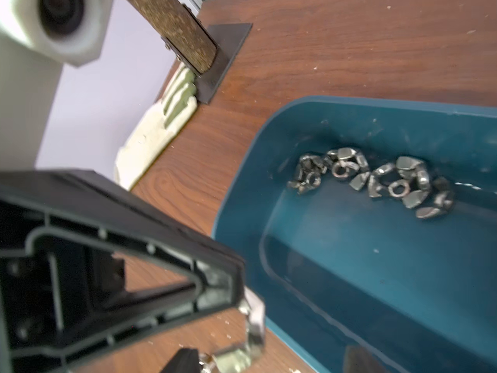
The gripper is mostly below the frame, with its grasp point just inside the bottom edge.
### Homework: in the wrist camera image, how far above or below the gripper axis is the shiny wing nut seen at <358, 182> in centimetres?
Measured in the wrist cam image, the shiny wing nut seen at <358, 182>'s vertical distance from the end effector's aim line is 0.9 centimetres up.

### How much distance separates the camera from the dark teal storage box seen at <494, 337> in centimetres?
The camera is separated from the dark teal storage box seen at <494, 337> by 15.6 centimetres.

### The dark teal storage box seen at <494, 337>: left or right of the hand?
The side of the gripper that the dark teal storage box seen at <494, 337> is on is the right.

### Tell me whether the shiny wing nut seen at <358, 182> is left or right of the end effector.
With the gripper as reference, the shiny wing nut seen at <358, 182> sits to the right.

### What forward distance along the gripper's axis separates the fingertips from the shiny wing nut seen at <358, 182> in centimetres?
The axial distance from the jaws to the shiny wing nut seen at <358, 182> is 15.7 centimetres.

